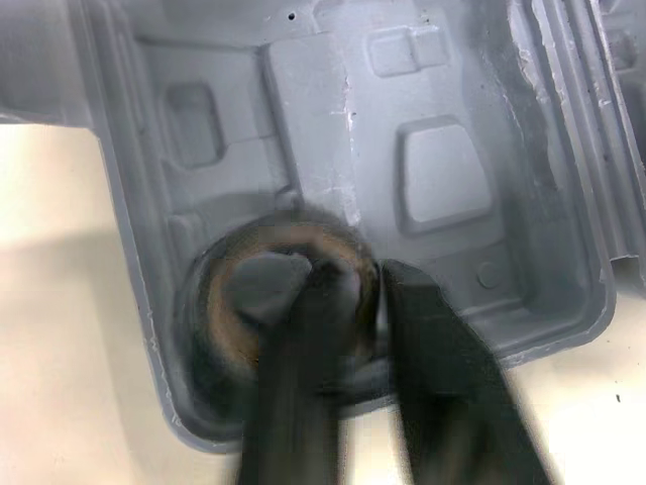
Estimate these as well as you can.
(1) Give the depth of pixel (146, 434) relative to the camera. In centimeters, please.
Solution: 9.8 cm
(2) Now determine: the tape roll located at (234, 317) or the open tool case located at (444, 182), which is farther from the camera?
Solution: the open tool case
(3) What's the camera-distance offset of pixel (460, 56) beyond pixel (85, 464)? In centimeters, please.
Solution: 2.2 cm
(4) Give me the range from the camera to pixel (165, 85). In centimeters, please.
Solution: 10.2 cm
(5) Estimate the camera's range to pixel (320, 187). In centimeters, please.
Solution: 10.6 cm
